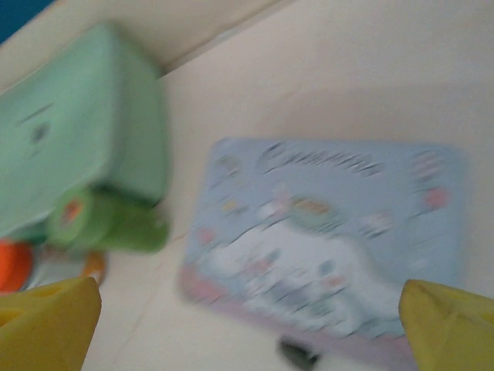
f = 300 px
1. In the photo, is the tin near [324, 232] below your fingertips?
No
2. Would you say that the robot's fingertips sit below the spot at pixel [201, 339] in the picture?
No
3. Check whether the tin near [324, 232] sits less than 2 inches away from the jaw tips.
No
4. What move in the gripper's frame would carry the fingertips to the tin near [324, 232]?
1.8 inches to the right, 1.5 inches down, 3.4 inches forward
